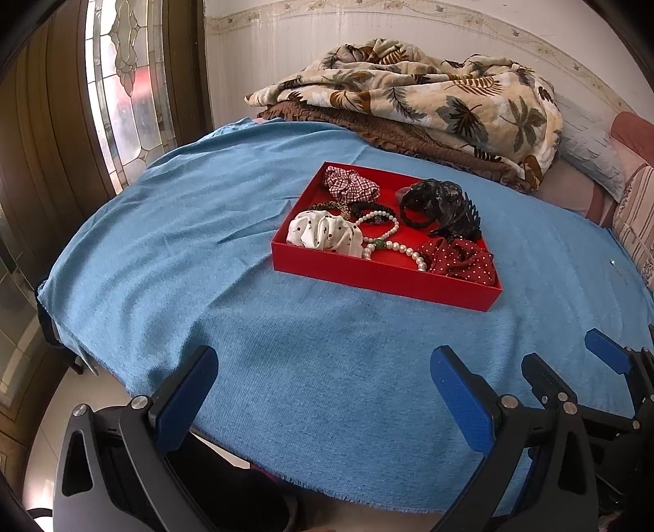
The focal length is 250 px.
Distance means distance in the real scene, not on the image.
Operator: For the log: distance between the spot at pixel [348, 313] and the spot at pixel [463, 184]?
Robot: About 445 mm
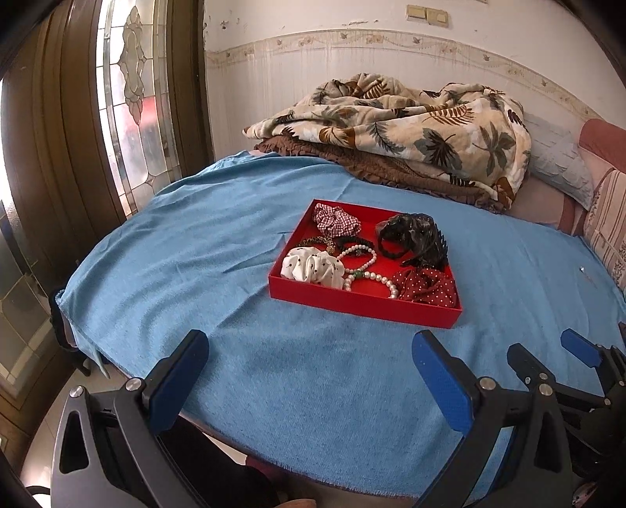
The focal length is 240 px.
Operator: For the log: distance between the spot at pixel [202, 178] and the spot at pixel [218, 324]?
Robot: About 542 mm
